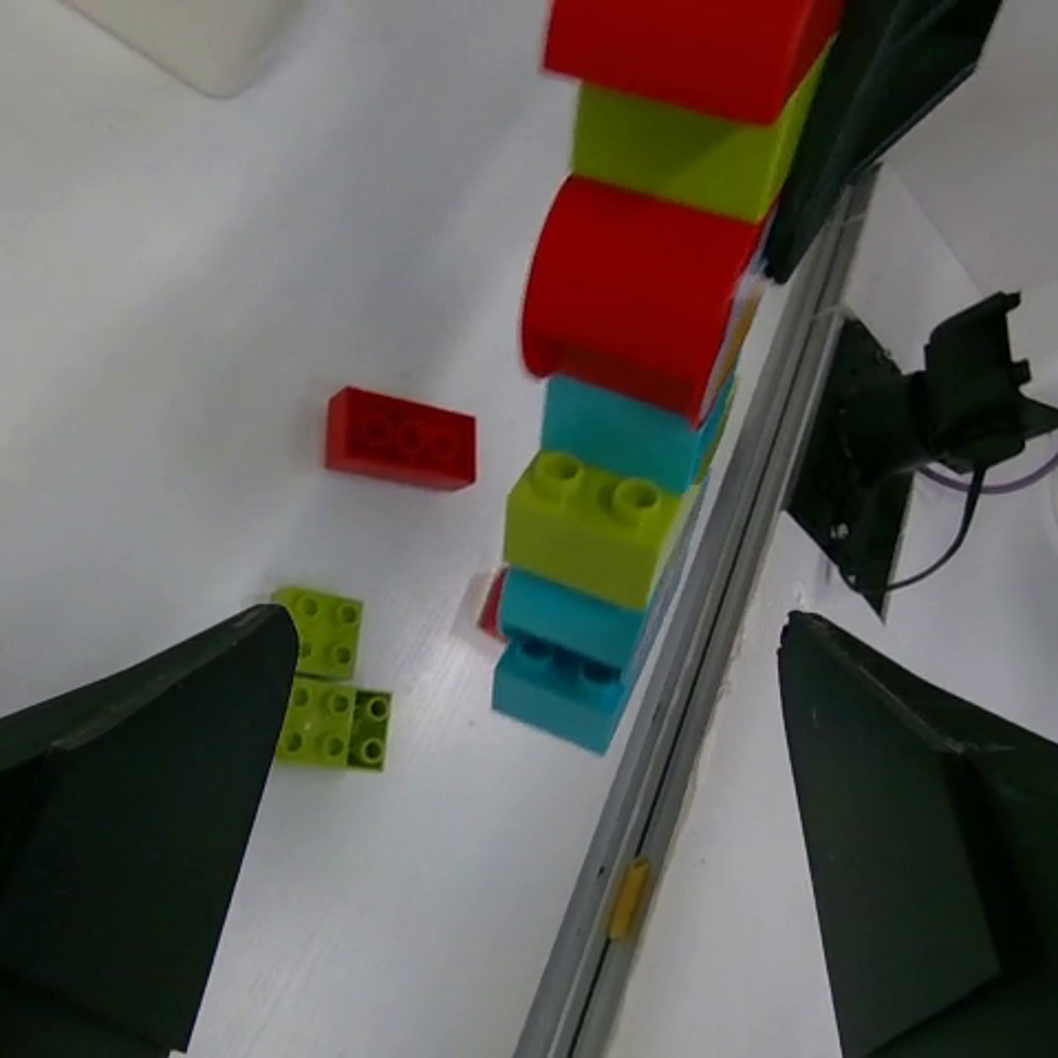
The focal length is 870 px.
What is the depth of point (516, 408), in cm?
43.8
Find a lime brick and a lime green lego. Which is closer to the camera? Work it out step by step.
Lime brick: at (316, 737), depth ≈ 32.1 cm
Lime green lego: at (594, 530), depth ≈ 16.6 cm
Comparison: 16.6 < 32.1
Answer: lime green lego
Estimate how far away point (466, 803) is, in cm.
37.4
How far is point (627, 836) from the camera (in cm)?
42.6
